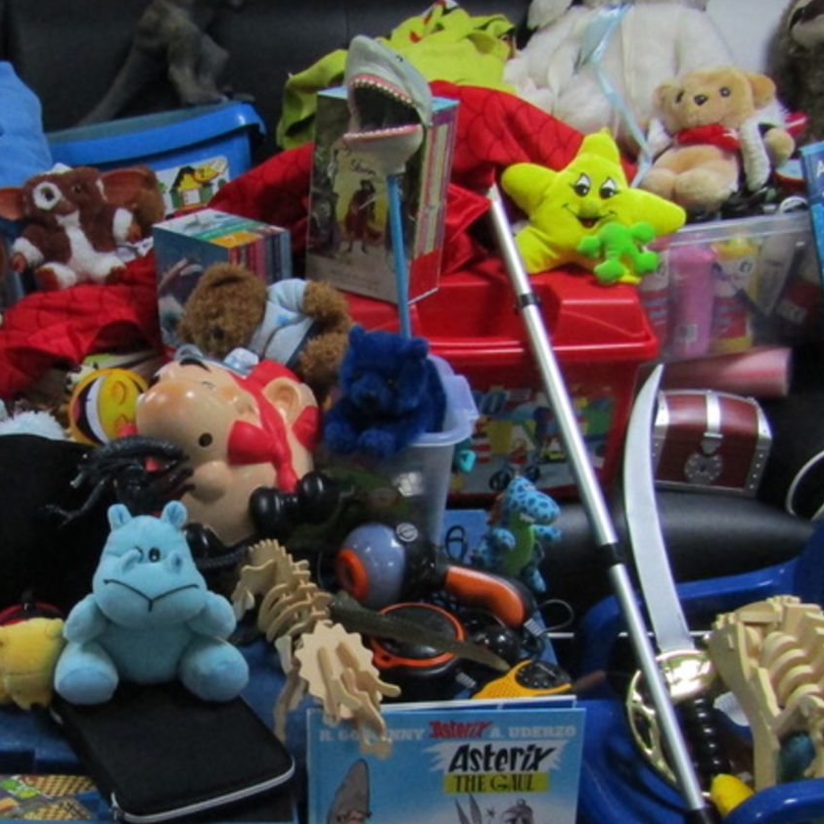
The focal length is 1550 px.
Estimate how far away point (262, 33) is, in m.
2.170
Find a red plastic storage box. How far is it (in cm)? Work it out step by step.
Pixel: (513, 376)
Endpoints: (347, 297), (625, 421)
Size in the image = √((625 - 347)² + (421 - 297)²) = 304 px
Real size ≈ 34.6 cm
Distance from the camera = focal length · real size / size in the image = 1550 · 34.6 / 304 = 176.4 cm
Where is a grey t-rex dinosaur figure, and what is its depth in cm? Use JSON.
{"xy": [195, 2], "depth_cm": 211.4}
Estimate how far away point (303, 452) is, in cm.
153.1
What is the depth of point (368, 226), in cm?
170.5
